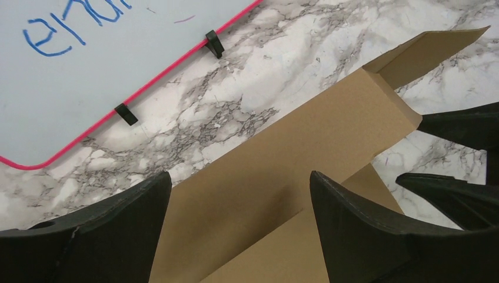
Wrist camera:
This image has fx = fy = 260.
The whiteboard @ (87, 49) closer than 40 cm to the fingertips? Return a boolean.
True
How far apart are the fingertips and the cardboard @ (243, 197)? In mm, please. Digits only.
24
